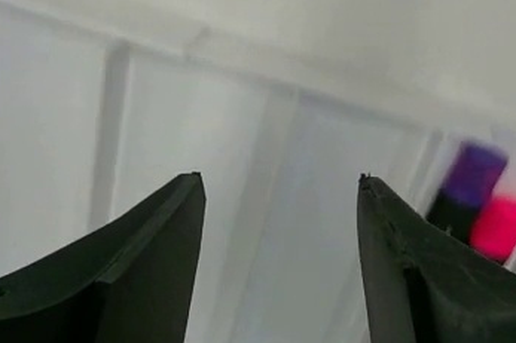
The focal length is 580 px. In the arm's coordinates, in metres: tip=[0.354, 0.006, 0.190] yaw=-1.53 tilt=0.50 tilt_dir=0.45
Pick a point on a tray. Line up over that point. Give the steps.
Tray: pixel (43, 118)
Where the gripper would land: (359, 15)
Gap right in the picture ≈ -0.198 m
Gap up in the picture ≈ -0.072 m
Picture right, in the arm's axes = (cos(yaw), sin(yaw)) = (cos(-1.53), sin(-1.53)) = (0.041, -0.999)
Picture up, in the arm's axes = (-sin(yaw), cos(yaw)) = (0.999, 0.041)
Move = gap right × picture right + gap up × picture up = -0.198 × (0.041, -0.999) + (-0.072) × (0.999, 0.041) = (-0.080, 0.195) m
New position = tip + move = (0.354, 0.006) + (-0.080, 0.195) = (0.274, 0.201) m
Distance to move = √((-0.080)² + 0.195²) = 0.211 m
Already lined up (within 0.02 m)? 0.211 ≥ 0.02, so no
